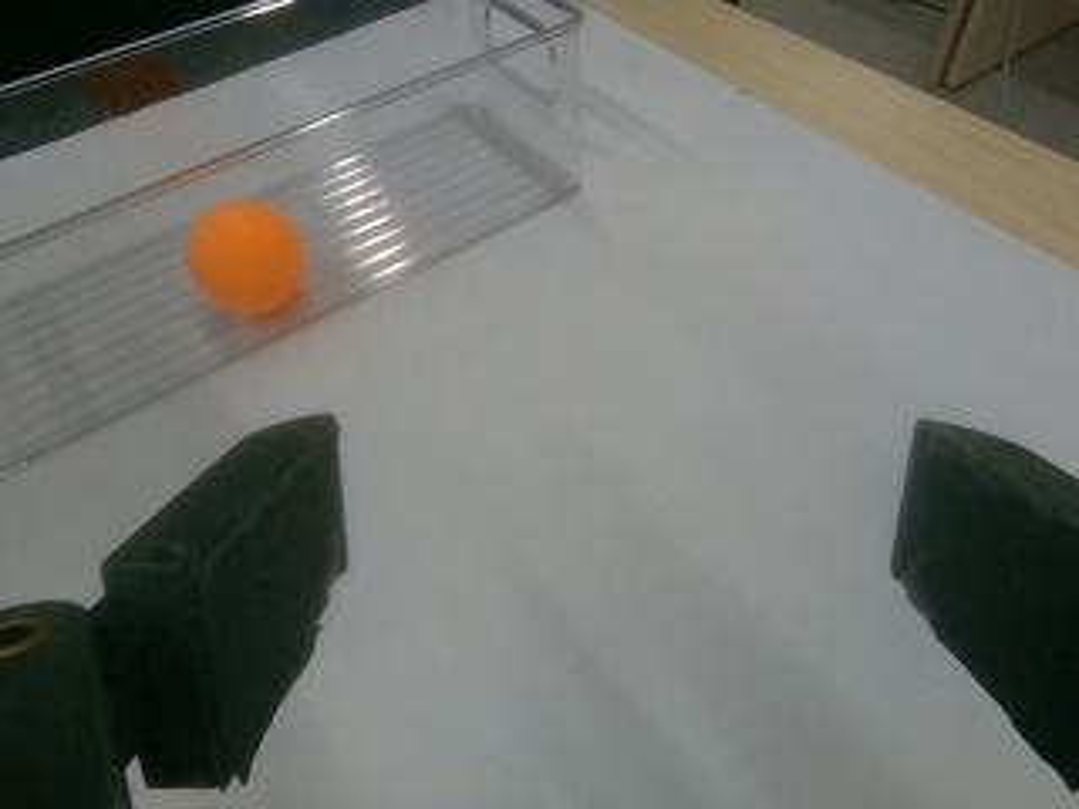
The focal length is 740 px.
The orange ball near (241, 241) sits 0.25 meters from the camera.
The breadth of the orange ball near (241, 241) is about 0.04 meters.
